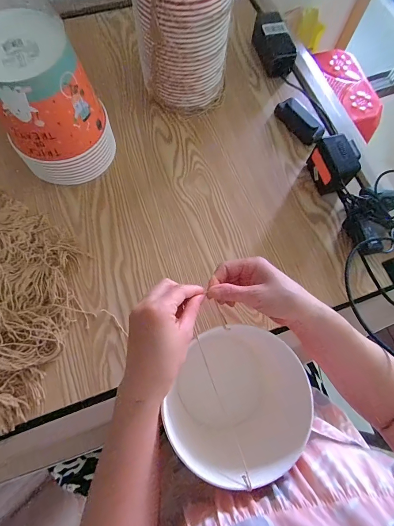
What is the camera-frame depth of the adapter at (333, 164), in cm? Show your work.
Opposite edges: (322, 138), (345, 186)
Physical size parallel to the image plane ≈ 9.6 cm
Size in pixels = √((345 − 322)² + (186 − 138)²) = 53 px
Focal length ≈ 290 px
Distance = focal length × physical size ÷ size in pixels = 290 × 9.6 ÷ 53 = 52.5 cm
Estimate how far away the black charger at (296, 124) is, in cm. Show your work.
Opposite edges: (279, 102), (318, 141)
Physical size parallel to the image plane ≈ 10.9 cm
Size in pixels = √((318 − 279)² + (141 − 102)²) = 55 px
Distance = focal length × physical size ÷ size in pixels = 290 × 10.9 ÷ 55 = 57.5 cm
